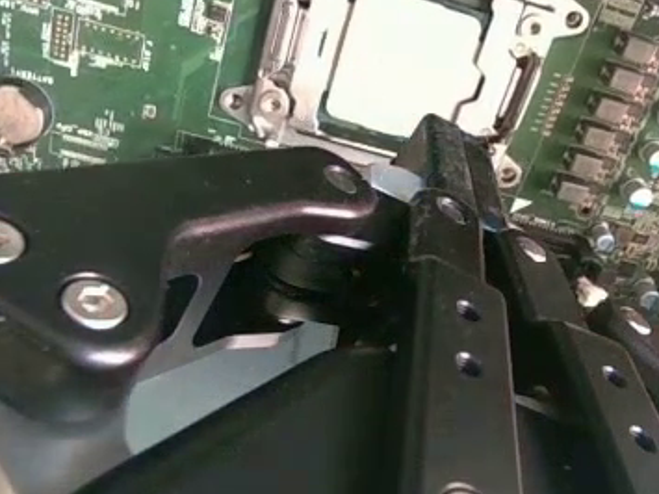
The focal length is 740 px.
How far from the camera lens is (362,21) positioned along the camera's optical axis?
8.51 inches

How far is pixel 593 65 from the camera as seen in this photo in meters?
0.228

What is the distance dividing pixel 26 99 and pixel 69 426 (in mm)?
191

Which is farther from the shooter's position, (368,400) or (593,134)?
(593,134)

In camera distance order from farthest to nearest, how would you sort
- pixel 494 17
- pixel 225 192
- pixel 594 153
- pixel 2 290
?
pixel 594 153 > pixel 494 17 > pixel 225 192 > pixel 2 290

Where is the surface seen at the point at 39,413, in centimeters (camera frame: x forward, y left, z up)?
(7.1, 2.6, -1.5)

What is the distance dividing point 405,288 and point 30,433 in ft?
0.156

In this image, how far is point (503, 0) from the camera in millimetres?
211

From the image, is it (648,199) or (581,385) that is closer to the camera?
(581,385)

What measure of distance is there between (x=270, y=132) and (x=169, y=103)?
0.034 meters

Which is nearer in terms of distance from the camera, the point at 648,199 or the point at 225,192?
the point at 225,192

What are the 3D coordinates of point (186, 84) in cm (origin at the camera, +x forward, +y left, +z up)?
(23.8, 4.6, 5.2)

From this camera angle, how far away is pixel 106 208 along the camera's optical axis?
8.4 centimetres

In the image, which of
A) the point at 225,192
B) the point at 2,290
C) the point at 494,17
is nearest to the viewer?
the point at 2,290

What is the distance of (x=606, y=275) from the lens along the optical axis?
250 millimetres

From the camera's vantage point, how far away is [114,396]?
7.2 cm

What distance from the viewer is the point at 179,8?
22.5 centimetres

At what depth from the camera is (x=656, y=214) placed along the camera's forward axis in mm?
256

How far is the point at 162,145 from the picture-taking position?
251mm

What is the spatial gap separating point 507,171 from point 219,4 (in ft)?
0.362

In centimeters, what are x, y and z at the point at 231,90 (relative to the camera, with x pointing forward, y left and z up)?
(23.7, 3.1, 5.1)

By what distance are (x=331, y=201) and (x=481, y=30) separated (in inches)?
5.25

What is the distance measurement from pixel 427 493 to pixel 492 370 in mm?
23
